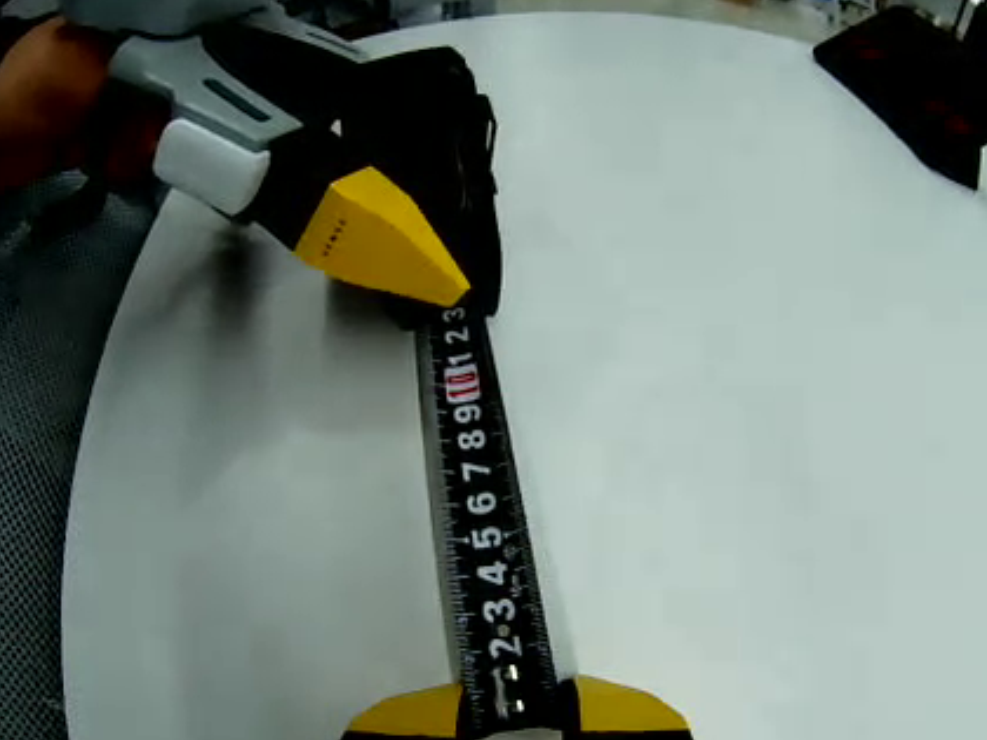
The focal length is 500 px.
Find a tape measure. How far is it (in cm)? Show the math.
Pixel: (489, 579)
Endpoints: (436, 529), (524, 512)
Span in the image = √((524 − 436)² + (529 − 512)²) = 90 px
Physical span ≈ 2.2 cm
Distance = focal length × physical span ÷ span in the image = 500 × 2.2 ÷ 90 = 12.2 cm
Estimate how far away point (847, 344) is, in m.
0.173
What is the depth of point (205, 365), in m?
0.171
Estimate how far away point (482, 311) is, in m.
0.166
